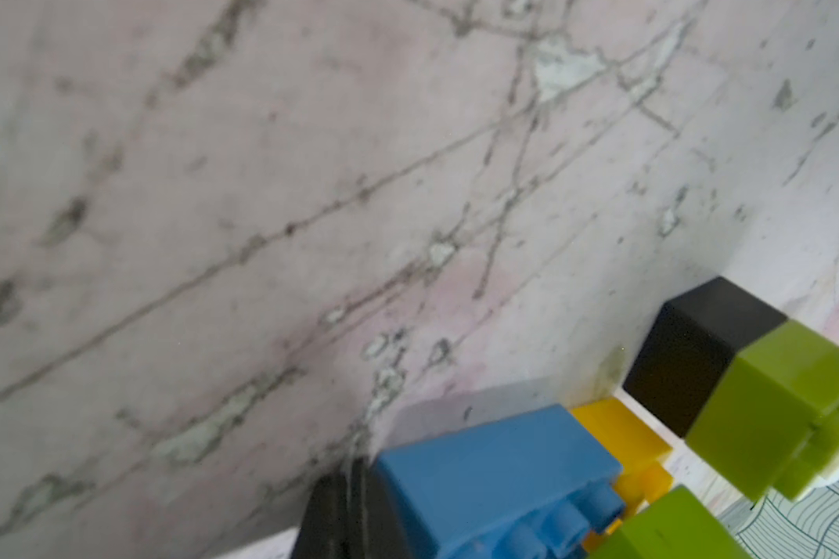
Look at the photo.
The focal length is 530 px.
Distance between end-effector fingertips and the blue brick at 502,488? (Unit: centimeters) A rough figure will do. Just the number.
3
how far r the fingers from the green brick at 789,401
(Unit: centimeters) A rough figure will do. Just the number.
11
